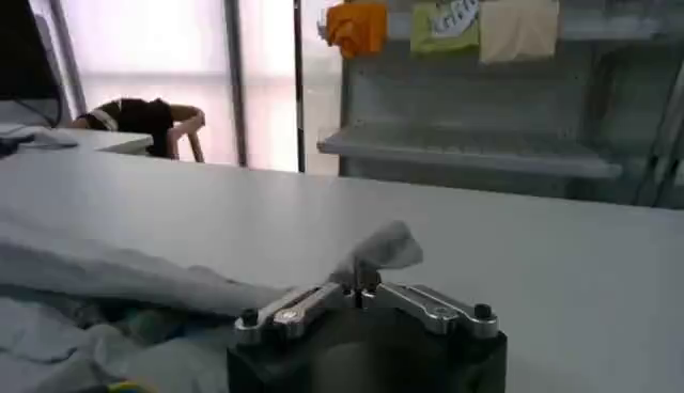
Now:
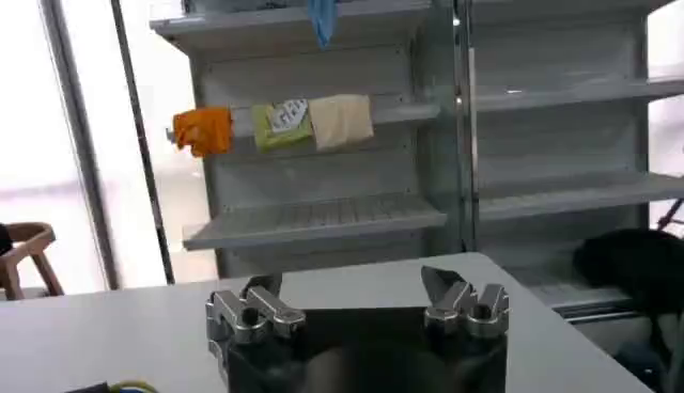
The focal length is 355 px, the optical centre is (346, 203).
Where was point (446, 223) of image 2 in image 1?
[618, 177]
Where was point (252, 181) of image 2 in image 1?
[389, 94]
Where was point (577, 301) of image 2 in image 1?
out of view
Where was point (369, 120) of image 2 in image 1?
[554, 33]
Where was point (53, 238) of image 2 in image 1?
[203, 123]
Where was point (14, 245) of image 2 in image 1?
[174, 123]
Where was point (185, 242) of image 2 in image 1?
[319, 144]
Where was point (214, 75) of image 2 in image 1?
out of view
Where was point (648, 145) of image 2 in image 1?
out of view
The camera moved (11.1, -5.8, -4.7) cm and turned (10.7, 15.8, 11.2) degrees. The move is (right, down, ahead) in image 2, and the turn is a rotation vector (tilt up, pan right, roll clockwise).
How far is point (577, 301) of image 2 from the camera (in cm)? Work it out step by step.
Match in image 1: out of view, so can't triangulate
Depth by eye ≈ 120.9 cm
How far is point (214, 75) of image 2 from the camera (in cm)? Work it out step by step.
Match in image 1: out of view, so can't triangulate
Depth by eye ≈ 149.7 cm
